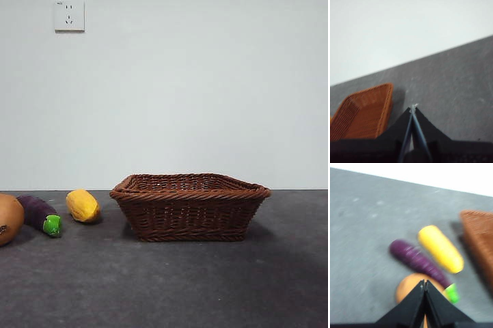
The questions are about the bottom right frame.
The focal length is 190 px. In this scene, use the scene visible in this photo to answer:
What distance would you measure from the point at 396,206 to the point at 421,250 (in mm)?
194

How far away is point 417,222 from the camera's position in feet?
1.721

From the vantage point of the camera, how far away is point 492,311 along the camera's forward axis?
343 mm

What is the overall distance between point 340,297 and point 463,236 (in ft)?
1.161

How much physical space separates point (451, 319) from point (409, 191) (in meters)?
0.625

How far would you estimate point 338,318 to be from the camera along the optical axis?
0.904 ft

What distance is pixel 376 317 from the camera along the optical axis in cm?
28.7

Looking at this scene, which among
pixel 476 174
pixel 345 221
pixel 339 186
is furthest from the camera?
pixel 476 174

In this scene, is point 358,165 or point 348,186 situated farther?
point 358,165

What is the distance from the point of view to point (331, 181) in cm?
58.6

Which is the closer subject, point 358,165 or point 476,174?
point 358,165

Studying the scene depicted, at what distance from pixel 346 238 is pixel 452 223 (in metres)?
0.310

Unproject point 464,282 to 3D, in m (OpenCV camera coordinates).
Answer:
(0.110, 0.074, 0.386)

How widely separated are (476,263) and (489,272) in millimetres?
61

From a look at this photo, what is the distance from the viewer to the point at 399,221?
0.505m

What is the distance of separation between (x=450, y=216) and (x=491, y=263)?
27.7 centimetres

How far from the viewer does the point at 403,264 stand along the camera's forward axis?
0.386 metres

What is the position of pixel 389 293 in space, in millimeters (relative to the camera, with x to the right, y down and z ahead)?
(-36, 80, 324)

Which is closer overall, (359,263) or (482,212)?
(359,263)

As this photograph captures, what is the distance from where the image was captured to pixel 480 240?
403 mm

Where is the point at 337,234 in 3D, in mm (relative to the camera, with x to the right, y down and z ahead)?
(-154, -24, 409)

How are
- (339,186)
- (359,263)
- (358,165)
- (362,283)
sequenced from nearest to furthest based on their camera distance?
(362,283), (359,263), (339,186), (358,165)

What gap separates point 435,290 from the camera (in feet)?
0.365
